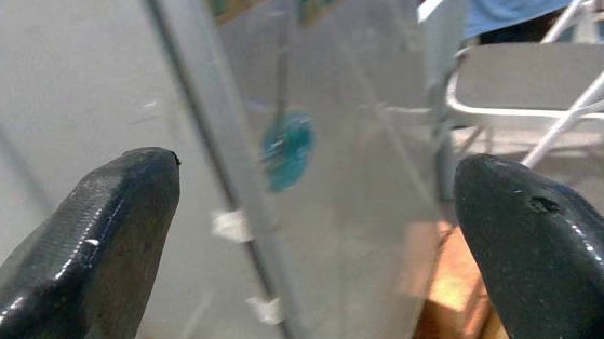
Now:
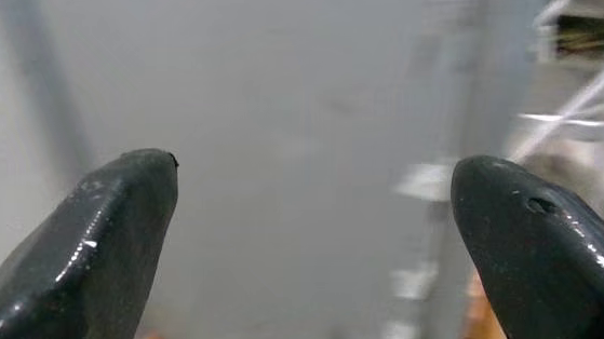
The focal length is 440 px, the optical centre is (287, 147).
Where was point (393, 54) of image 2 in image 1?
[171, 109]
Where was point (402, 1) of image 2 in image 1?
[156, 67]
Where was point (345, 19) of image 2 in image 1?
[131, 82]
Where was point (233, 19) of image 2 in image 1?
[75, 81]
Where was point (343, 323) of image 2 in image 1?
[247, 333]
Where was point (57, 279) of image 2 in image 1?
on the gripper
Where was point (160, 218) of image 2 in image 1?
on the gripper
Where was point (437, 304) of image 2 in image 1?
[302, 325]
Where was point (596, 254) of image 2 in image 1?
on the gripper
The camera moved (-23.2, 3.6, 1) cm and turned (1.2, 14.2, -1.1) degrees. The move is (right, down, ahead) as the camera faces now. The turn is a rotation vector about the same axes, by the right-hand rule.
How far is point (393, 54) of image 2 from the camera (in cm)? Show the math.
Same point in image 1: (171, 109)
Lens distortion: small
Corrected for the turn = (171, 109) rotated by (-1.2, -14.2, 1.1) degrees = (45, 111)
Parallax in x = 45 - 393 = -348 px
Pixels from centre = 45 - 287 = -242 px
Depth = (focal length × move right - pixels from centre × move ahead) / parallax = (440 × (-23.2) - (-242) × 1) / (-348) = (-10208 - (-242)) / (-348) = -9966 / (-348) = 28.6 cm
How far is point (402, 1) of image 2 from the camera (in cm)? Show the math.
Same point in image 1: (156, 67)
Lens distortion: small
Corrected for the turn = (156, 67) rotated by (-1.2, -14.2, 1.1) degrees = (28, 64)
Parallax in x = 28 - 402 = -374 px
Pixels from centre = 28 - 287 = -259 px
Depth = (focal length × move right - pixels from centre × move ahead) / parallax = (440 × (-23.2) - (-259) × 1) / (-374) = (-10208 - (-259)) / (-374) = -9949 / (-374) = 26.6 cm
